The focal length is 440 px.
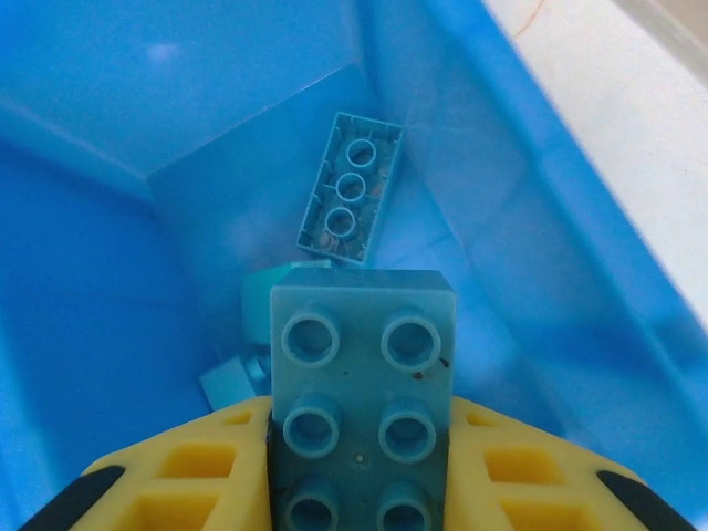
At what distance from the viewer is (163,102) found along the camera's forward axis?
17.9 centimetres

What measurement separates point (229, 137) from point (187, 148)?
2.2 centimetres

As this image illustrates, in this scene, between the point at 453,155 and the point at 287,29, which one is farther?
the point at 287,29

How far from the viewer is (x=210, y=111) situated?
0.20m

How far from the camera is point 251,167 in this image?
218 millimetres

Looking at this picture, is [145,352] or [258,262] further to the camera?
[258,262]

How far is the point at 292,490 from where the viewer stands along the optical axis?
7.6 centimetres

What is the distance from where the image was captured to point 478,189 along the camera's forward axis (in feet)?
0.47

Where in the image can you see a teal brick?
(360,377)

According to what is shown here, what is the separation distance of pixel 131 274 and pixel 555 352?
0.529 feet

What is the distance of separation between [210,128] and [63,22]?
0.271 ft

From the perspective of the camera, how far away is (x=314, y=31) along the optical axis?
0.593 feet

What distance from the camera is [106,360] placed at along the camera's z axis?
0.14m

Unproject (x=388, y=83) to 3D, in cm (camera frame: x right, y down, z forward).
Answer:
(1.5, -7.6, 18.0)

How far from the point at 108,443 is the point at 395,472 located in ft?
0.28

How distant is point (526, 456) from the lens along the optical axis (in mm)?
69

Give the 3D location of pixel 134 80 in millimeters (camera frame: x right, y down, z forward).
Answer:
(-82, -70, 162)

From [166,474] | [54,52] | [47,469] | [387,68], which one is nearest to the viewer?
[166,474]
